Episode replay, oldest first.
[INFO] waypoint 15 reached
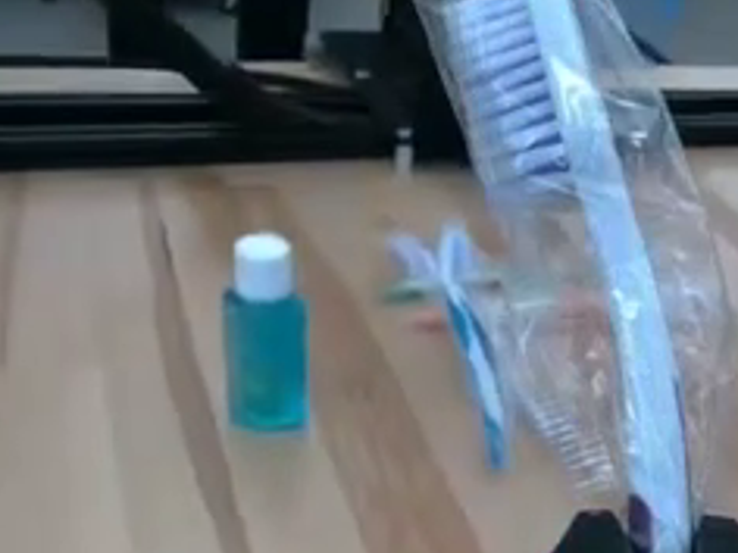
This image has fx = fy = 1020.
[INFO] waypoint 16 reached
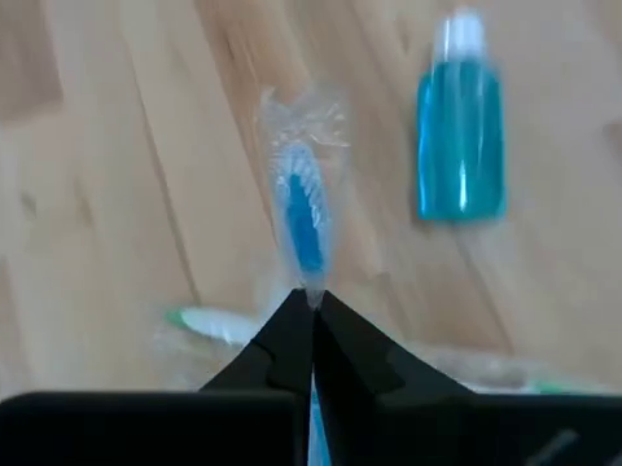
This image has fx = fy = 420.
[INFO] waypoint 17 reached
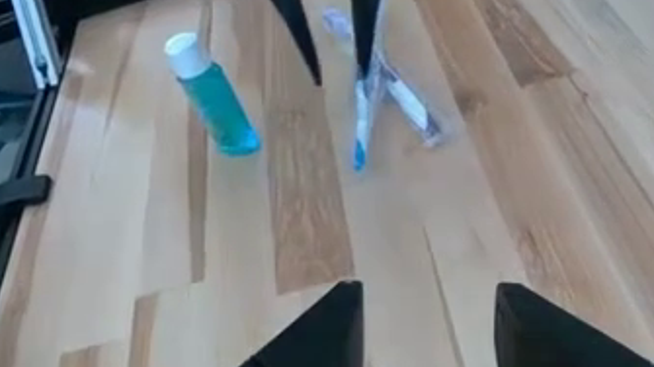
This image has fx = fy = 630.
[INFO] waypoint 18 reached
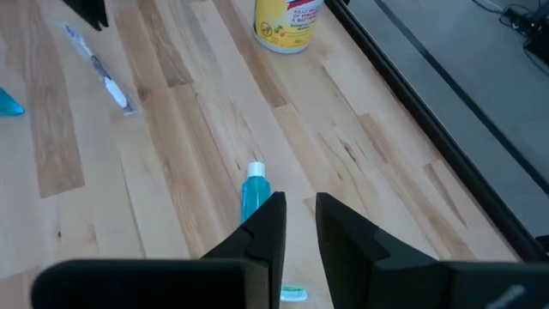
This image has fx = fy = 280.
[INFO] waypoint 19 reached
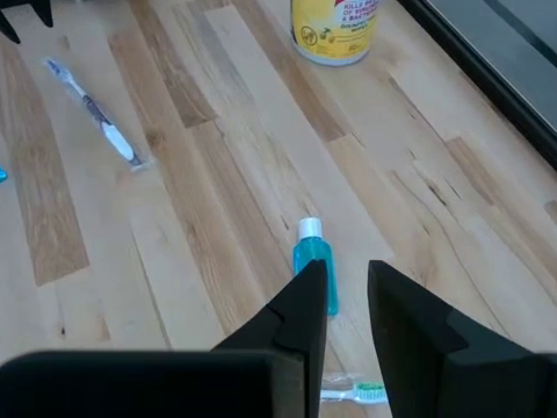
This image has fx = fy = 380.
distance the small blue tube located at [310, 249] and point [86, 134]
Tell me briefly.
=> They're about 28.3cm apart.
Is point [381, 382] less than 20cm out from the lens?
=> no
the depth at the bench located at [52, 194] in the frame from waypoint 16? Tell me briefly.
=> About 21.3cm.
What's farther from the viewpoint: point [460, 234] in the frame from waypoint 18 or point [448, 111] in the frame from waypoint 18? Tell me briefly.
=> Point [448, 111] in the frame from waypoint 18 is further.
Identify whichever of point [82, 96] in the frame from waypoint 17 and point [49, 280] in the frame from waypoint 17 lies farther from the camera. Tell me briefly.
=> Point [82, 96] in the frame from waypoint 17 lies farther out.
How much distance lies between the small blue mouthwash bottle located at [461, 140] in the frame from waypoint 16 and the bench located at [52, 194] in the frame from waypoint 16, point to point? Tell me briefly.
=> Straight line: 20.4cm.
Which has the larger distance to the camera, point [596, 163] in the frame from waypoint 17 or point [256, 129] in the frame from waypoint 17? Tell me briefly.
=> It would be point [256, 129] in the frame from waypoint 17.
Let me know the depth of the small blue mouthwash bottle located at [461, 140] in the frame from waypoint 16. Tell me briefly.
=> 18.3cm from the camera.
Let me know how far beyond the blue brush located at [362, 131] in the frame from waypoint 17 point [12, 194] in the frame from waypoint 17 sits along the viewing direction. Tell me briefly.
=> Around 6.5cm deeper.
